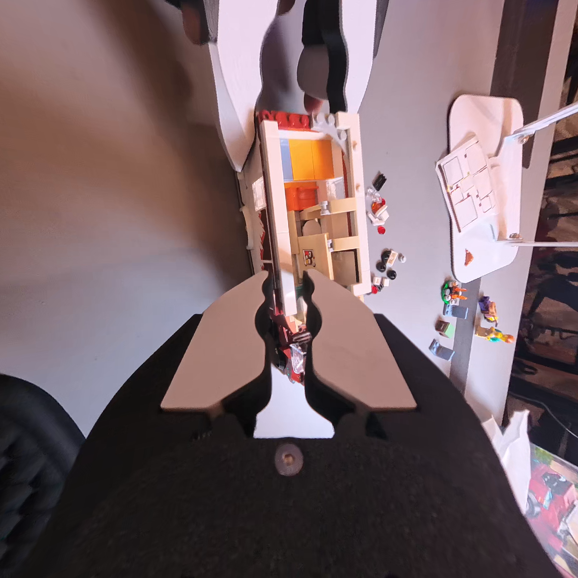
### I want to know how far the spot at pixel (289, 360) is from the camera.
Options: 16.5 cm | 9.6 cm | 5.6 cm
16.5 cm

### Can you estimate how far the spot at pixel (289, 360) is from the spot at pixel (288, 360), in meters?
0.001 m

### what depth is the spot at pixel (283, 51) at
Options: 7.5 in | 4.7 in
7.5 in

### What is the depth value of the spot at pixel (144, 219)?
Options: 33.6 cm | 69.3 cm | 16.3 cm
16.3 cm

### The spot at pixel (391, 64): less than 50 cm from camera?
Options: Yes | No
Yes

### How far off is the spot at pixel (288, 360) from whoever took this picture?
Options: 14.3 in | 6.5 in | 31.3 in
6.5 in

